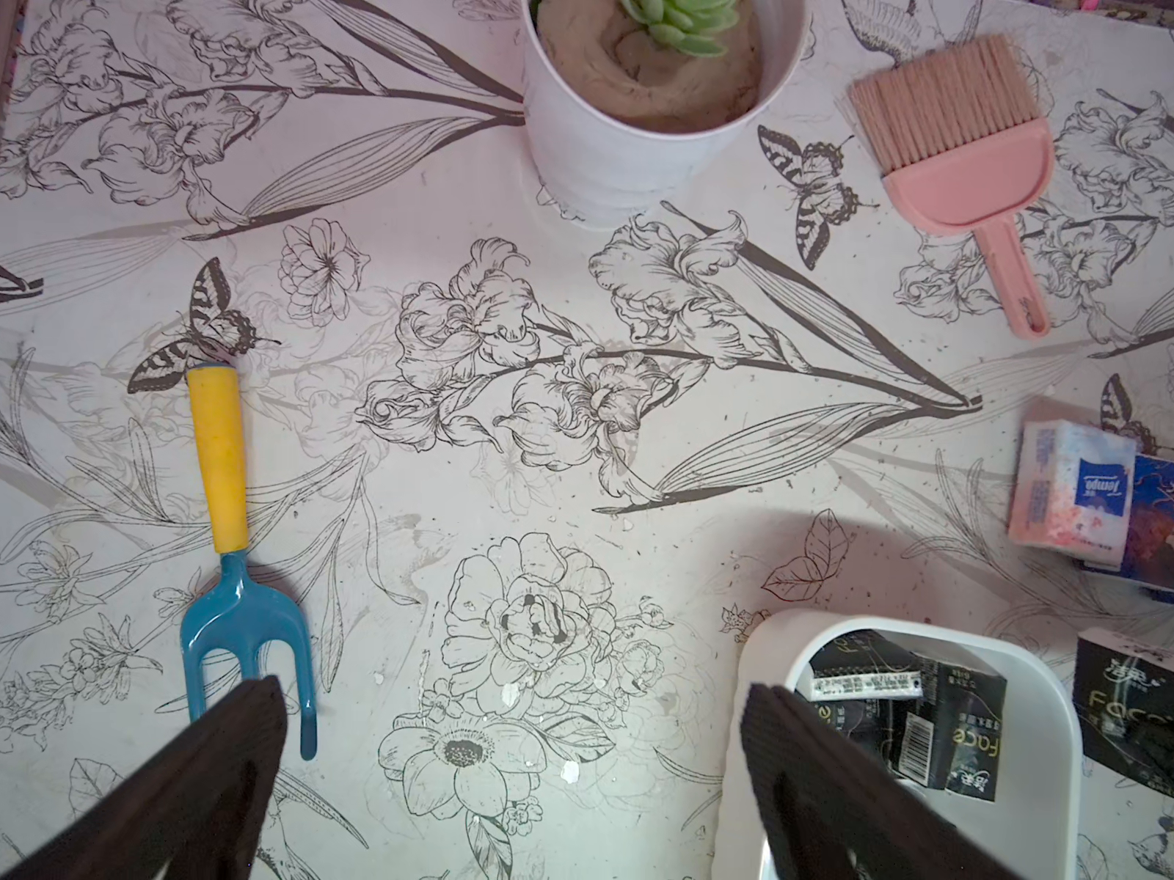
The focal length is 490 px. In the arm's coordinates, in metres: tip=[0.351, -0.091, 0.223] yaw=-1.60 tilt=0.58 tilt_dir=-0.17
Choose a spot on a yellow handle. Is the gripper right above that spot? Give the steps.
Yellow handle: pixel (213, 389)
Where the gripper would land: (492, 557)
Offset right in the image ≈ -0.160 m
Offset up in the image ≈ 0.094 m
Image right, in the arm's axes = (cos(yaw), sin(yaw)) = (cos(-1.60), sin(-1.60)) = (-0.029, -1.000)
Image up, in the arm's axes = (-sin(yaw), cos(yaw)) = (1.000, -0.029)
Move = offset right · image right + offset up · image up = -0.160 · (-0.029, -1.000) + 0.094 · (1.000, -0.029) = (0.099, 0.157) m
Goal = tip + move = (0.351, -0.091) + (0.099, 0.157) = (0.450, 0.066) m
Length of the move = √(0.099² + 0.157²) = 0.186 m
Lined up (within 0.02 m)? 0.186 ≥ 0.02, so no
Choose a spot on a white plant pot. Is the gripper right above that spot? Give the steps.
White plant pot: pixel (610, 166)
Where the gripper would land: (492, 557)
Offset right in the image ≈ 0.055 m
Offset up in the image ≈ 0.184 m
Image right, in the arm's axes = (cos(yaw), sin(yaw)) = (cos(-1.60), sin(-1.60)) = (-0.029, -1.000)
Image up, in the arm's axes = (-sin(yaw), cos(yaw)) = (1.000, -0.029)
Move = offset right · image right + offset up · image up = 0.055 · (-0.029, -1.000) + 0.184 · (1.000, -0.029) = (0.182, -0.060) m
Goal = tip + move = (0.351, -0.091) + (0.182, -0.060) = (0.533, -0.151) m
Length of the move = √(0.182² + (-0.060)²) = 0.192 m
Lined up (within 0.02 m)? 0.192 ≥ 0.02, so no
